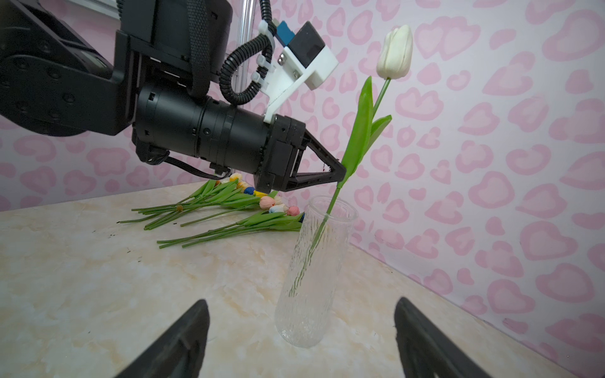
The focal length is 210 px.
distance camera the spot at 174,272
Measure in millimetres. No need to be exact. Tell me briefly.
Estimated at 371 millimetres.
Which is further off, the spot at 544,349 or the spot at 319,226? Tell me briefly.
The farther one is the spot at 544,349.
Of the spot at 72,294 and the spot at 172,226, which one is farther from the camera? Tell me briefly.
The spot at 172,226 is deeper.
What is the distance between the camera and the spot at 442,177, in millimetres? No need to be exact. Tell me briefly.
I'd say 484 millimetres.
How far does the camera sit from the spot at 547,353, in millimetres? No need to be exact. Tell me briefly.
I'd say 422 millimetres.
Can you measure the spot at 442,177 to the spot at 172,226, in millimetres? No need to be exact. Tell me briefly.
About 624 millimetres apart.
